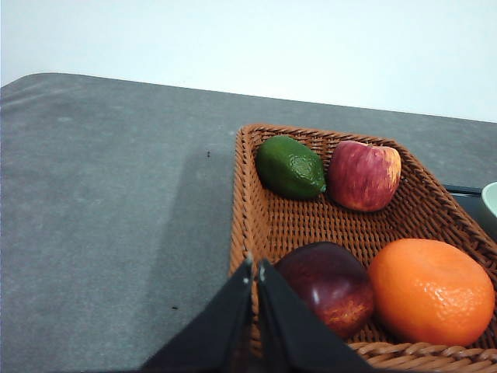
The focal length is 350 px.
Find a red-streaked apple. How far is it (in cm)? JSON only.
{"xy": [363, 170], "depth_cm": 33.8}
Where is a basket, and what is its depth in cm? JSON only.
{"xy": [273, 224], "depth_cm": 33.9}
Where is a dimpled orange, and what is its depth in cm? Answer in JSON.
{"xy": [433, 293], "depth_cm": 21.1}
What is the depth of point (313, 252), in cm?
22.1
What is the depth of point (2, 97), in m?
0.544
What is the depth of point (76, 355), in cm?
21.8
